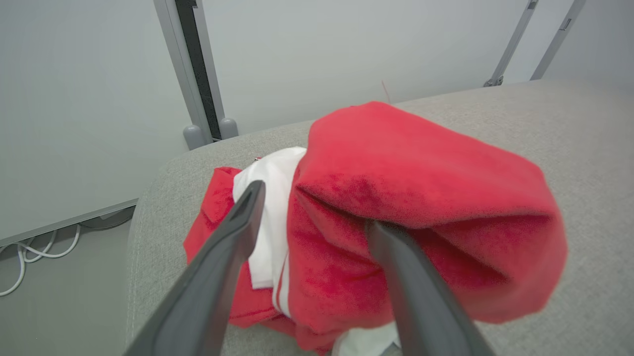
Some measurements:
Given the spot at x=115, y=322 and the spot at x=377, y=250, return the one farther from the camera. Farther: the spot at x=115, y=322
Depth reading at the spot at x=157, y=97, in millimeters? Maybe 473 mm.
Let me know the depth of the clothing @ x=421, y=188. In millimeters, please. The depth is 74 mm.
Please tell me the depth of the spot at x=277, y=169 as seen from the camera. In millimeters, please. The spot at x=277, y=169 sits about 147 mm away.
